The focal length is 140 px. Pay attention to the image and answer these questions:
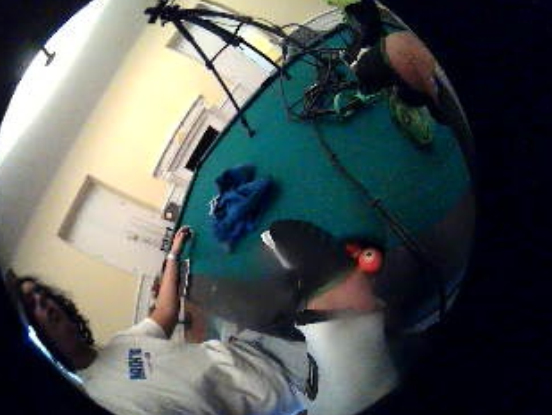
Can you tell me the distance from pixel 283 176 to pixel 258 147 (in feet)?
0.885

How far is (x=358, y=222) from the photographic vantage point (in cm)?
20.8

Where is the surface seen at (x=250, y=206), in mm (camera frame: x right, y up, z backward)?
(-64, 2, -353)

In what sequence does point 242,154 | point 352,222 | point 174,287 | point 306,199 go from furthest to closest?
point 242,154
point 174,287
point 306,199
point 352,222

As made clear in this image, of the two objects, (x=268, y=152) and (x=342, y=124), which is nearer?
(x=342, y=124)

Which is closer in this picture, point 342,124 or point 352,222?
point 352,222

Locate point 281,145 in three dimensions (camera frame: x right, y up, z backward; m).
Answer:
(0.024, 0.208, -0.448)

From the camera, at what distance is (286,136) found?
45.0 centimetres

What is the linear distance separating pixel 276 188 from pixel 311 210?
0.131m

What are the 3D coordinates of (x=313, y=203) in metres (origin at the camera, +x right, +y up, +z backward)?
(0.076, 0.009, -0.280)

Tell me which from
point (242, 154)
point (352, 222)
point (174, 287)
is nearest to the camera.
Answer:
point (352, 222)

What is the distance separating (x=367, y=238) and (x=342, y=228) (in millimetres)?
45

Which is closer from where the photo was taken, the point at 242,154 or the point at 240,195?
the point at 240,195

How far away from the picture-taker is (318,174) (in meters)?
0.301

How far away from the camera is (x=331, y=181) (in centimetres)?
27.4

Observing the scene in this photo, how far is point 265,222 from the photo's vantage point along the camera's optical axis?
1.119 feet

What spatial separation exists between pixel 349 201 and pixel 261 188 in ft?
0.677

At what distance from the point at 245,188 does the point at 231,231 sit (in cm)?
12.6

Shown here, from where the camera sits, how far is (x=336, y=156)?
11.17 inches

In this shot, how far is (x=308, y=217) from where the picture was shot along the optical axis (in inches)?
10.81

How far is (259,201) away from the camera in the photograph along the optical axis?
0.368m

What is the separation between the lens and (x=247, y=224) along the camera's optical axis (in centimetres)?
35.7
